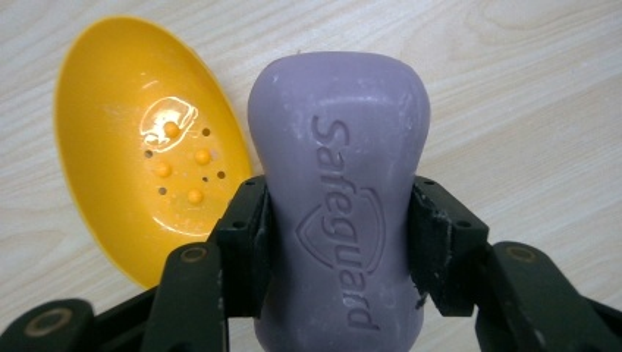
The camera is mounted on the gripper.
(1) how far behind the point at column 449, row 275, depth-wise, is the point at column 550, row 128?
Solution: roughly 0.140 m
(2) Find the distance between the point at column 327, row 69 and the camera.
Solution: roughly 0.075 m
(3) Estimate the distance that separates the point at column 327, row 69 and the point at column 370, row 189.
Solution: roughly 0.030 m
(4) How far away from the viewer does the point at column 368, row 115 sit?
Solution: roughly 0.072 m
(5) what depth is the point at column 527, row 198 at
Solution: roughly 0.213 m
(6) How far into the scene is the point at column 370, row 189, counting from the camera?
Solution: roughly 0.076 m
(7) Guess how far the point at column 209, row 220 is from the lens.
Solution: roughly 0.164 m
(8) Taking depth into account, what's the distance between the point at column 449, row 275 and the point at column 209, row 220?
Solution: roughly 0.125 m
